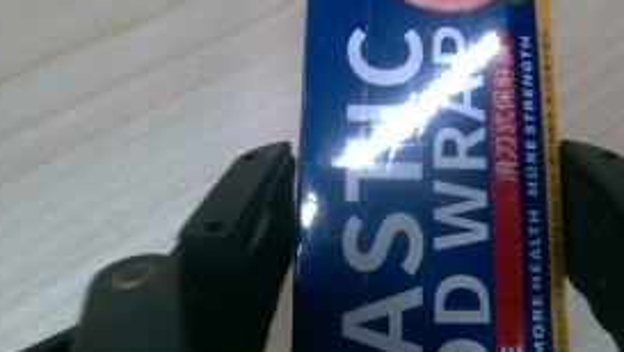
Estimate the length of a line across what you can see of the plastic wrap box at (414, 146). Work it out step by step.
Real size ≈ 4.2 cm
Edges: (300, 146), (556, 146)
Apparent size = 556 − 300 = 256 px
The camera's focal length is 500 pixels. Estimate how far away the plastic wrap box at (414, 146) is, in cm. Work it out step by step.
Distance from the camera = focal length × real size ÷ apparent size = 500 × 4.2 ÷ 256 = 8.2 cm
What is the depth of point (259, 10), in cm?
14.6
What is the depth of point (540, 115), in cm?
8.1
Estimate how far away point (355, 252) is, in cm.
7.6
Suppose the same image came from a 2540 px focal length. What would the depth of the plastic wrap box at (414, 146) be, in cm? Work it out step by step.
Distance from the camera = focal length × real size ÷ apparent size = 2540 × 4.2 ÷ 256 = 41.7 cm
